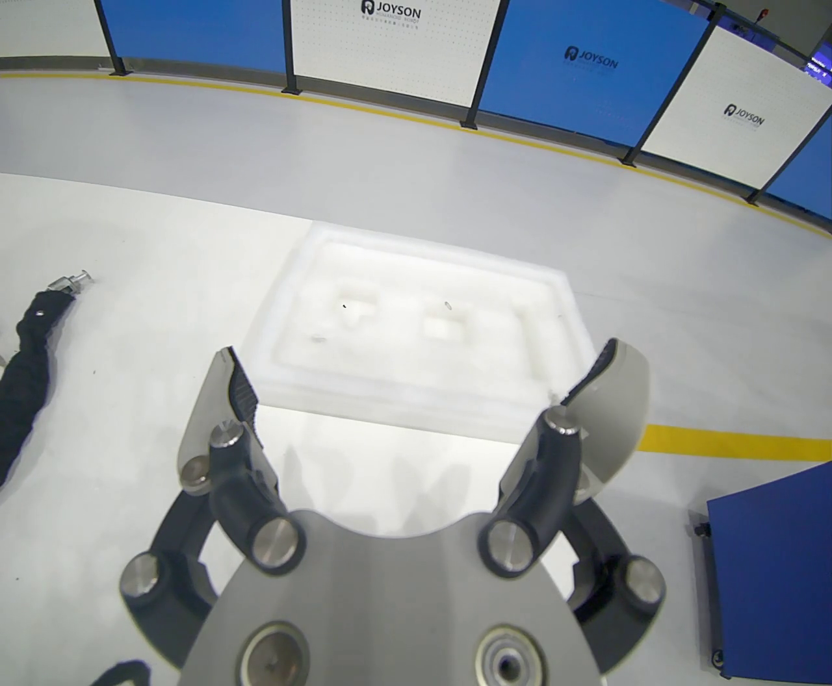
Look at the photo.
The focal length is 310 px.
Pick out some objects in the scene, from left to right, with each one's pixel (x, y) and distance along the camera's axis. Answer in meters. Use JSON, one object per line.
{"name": "blue partition panel", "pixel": [247, 34], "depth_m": 2.203}
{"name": "white foam tray", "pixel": [373, 327], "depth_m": 0.279}
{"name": "white partition panel", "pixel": [435, 50], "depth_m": 2.134}
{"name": "blue partition panel", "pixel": [601, 69], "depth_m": 2.121}

